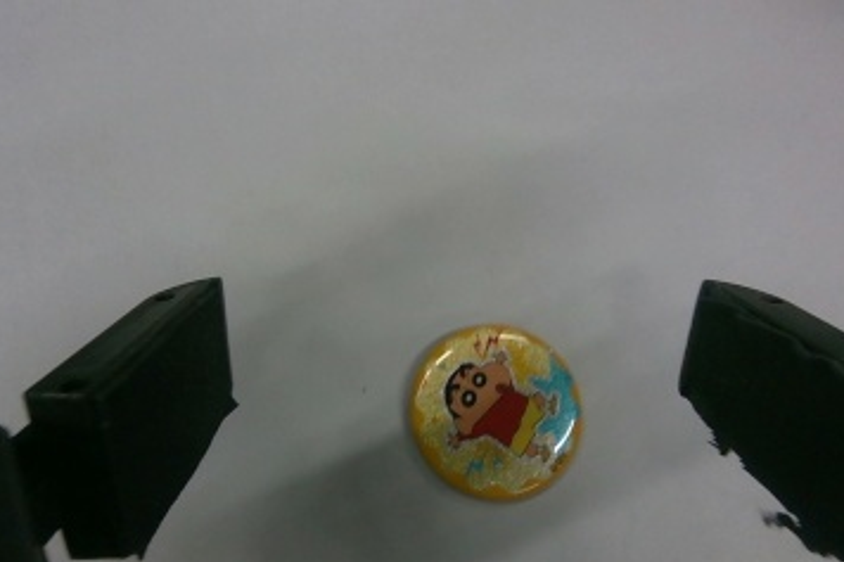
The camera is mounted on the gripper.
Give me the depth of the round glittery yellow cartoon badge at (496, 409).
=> About 0.131 m
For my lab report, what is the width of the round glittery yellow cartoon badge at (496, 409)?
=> About 0.043 m
